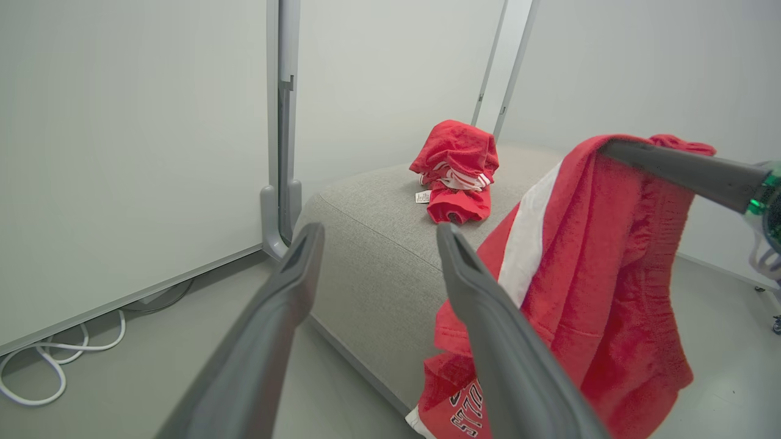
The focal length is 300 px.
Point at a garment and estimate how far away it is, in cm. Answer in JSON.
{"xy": [454, 165], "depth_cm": 44.9}
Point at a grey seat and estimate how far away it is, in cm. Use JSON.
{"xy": [381, 291], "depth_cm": 41.0}
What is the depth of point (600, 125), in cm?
114.9
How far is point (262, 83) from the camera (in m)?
0.625
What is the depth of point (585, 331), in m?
0.194
